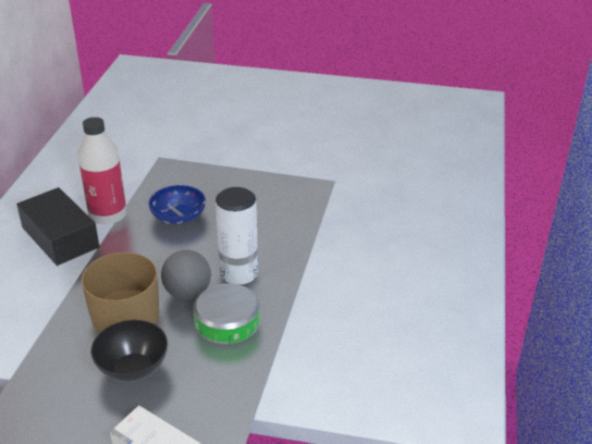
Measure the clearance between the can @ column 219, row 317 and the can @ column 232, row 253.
approx. 2.8 cm
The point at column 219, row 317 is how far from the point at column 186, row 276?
approx. 7.7 cm
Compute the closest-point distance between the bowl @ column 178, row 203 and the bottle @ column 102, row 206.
approx. 3.7 cm
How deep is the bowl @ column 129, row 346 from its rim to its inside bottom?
approx. 3.6 cm
